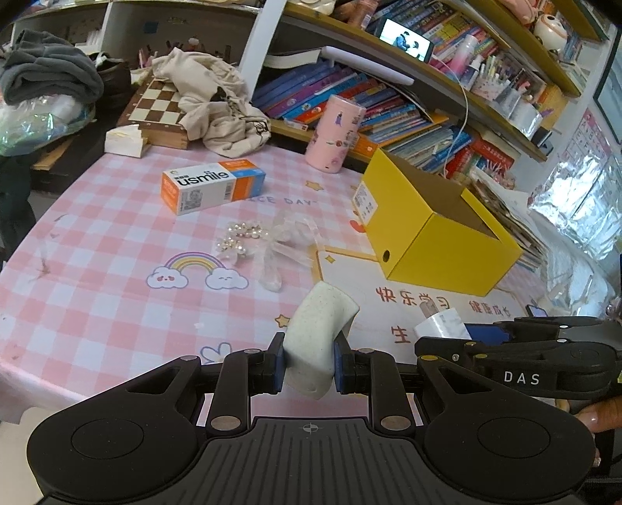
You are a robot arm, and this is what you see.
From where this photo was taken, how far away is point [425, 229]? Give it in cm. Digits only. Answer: 34.8
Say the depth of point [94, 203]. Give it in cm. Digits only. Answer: 30.0
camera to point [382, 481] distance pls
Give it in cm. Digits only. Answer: 4.3
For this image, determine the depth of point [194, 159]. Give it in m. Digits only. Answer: 0.468
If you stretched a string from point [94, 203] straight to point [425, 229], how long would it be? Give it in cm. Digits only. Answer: 43.8
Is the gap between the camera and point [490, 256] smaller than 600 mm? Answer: yes
